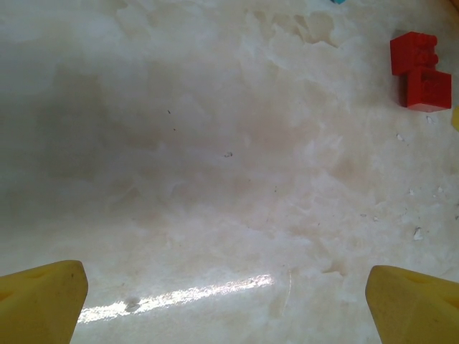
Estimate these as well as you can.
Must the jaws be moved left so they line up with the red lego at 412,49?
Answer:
No
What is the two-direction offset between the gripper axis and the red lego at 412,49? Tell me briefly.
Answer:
Go 16.0 centimetres to the right and 6.3 centimetres up.
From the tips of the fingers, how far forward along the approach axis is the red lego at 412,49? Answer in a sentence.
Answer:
Only counting the approach direction, the red lego at 412,49 is forward of the fingertip plane by 19.7 centimetres.
